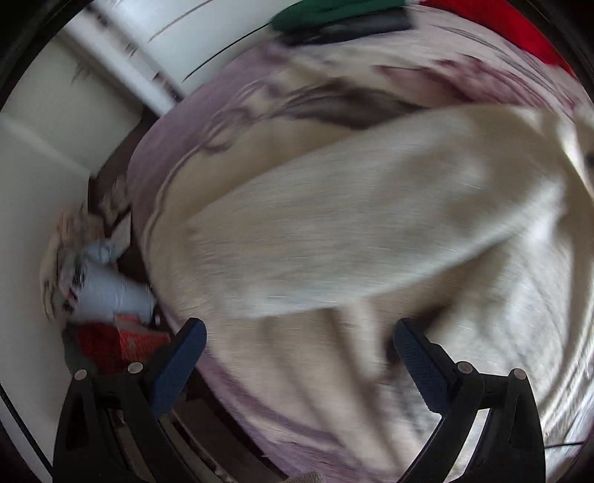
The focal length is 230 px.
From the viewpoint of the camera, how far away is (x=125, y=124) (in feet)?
3.982

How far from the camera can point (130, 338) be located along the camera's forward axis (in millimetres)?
609

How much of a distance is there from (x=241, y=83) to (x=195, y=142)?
166mm

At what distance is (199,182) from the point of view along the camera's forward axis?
0.296 m

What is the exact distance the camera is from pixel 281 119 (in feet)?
0.966

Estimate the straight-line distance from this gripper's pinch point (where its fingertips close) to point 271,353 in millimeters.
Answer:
80

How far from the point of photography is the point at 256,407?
174 millimetres

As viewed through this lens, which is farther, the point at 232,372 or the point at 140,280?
the point at 140,280

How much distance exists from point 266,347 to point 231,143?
0.282 m

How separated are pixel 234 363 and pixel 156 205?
272 millimetres

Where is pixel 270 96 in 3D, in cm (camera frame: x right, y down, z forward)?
(-4.5, -26.1, 32.0)

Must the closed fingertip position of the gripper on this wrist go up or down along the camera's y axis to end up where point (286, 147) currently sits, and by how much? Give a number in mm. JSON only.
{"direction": "up", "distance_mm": 168}

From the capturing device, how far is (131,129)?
1291 mm

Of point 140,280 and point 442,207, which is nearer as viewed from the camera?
point 442,207

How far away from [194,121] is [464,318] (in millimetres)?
504

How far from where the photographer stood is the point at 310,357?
17.3cm

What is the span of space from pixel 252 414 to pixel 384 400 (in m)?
0.124

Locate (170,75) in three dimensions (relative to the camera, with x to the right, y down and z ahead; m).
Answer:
(-0.605, -0.836, 0.715)

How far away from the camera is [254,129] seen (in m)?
0.301

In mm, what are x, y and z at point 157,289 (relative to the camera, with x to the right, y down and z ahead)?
(-181, 52, 254)

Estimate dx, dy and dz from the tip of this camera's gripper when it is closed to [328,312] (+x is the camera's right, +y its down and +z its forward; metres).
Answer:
(0.027, 0.017, 0.052)

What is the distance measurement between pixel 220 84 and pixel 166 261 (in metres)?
0.394

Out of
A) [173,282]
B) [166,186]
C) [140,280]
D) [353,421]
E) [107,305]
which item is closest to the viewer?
[353,421]

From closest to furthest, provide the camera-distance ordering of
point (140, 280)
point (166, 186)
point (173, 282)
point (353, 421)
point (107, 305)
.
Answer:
point (353, 421)
point (173, 282)
point (166, 186)
point (107, 305)
point (140, 280)

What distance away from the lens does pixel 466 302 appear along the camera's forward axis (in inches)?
5.84

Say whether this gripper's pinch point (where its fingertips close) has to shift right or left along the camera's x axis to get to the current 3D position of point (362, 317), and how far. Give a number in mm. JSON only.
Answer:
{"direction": "right", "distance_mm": 54}

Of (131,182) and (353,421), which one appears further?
(131,182)
